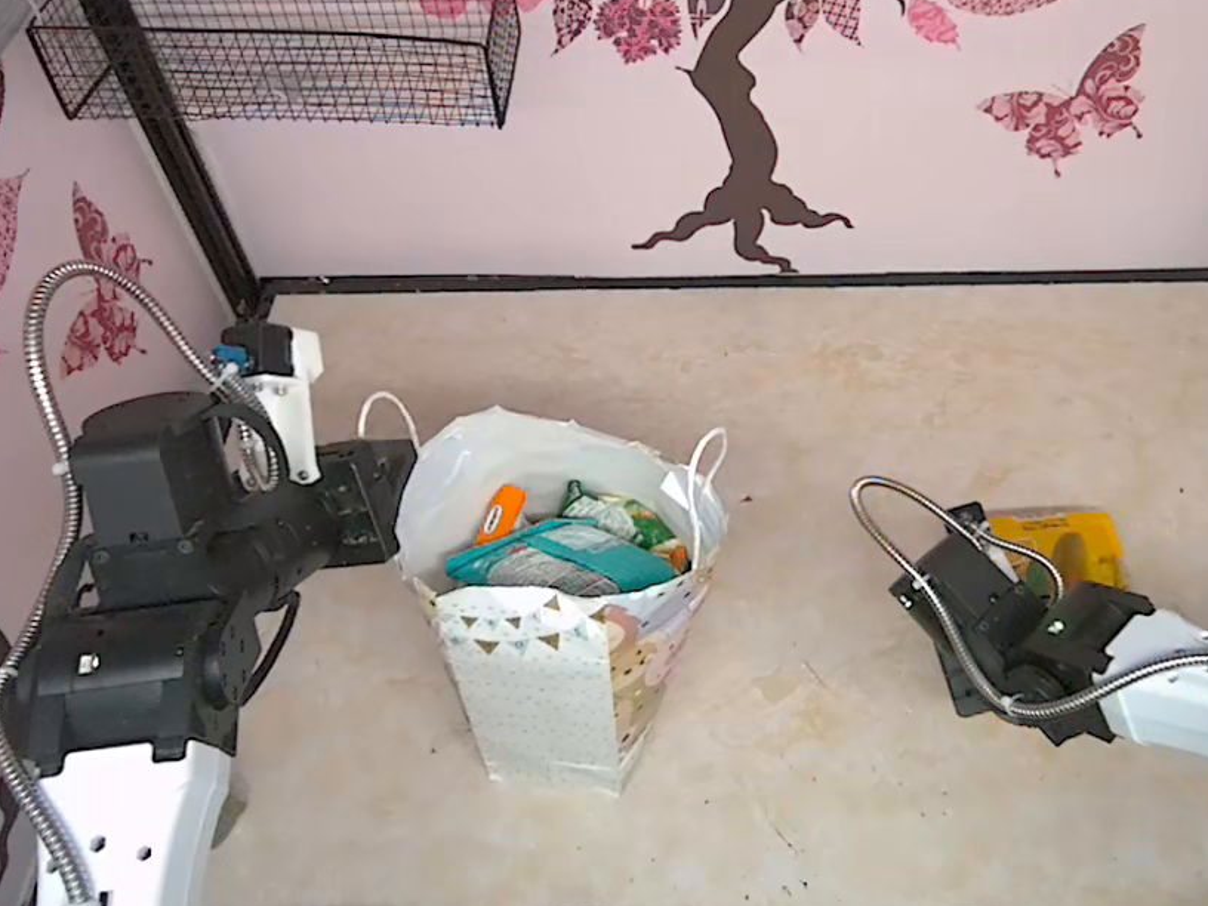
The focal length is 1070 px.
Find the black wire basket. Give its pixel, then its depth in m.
(194, 33), 1.228 m
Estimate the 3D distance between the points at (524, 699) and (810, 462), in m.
0.425
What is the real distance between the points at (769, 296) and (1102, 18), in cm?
44.7
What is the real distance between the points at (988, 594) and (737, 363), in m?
0.532
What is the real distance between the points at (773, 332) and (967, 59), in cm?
34.9
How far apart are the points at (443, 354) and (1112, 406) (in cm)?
71.7
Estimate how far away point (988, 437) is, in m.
1.101
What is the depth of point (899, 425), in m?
1.105
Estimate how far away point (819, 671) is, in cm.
93.7
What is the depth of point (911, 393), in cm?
113.5
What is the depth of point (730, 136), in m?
1.148
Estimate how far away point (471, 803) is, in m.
0.867
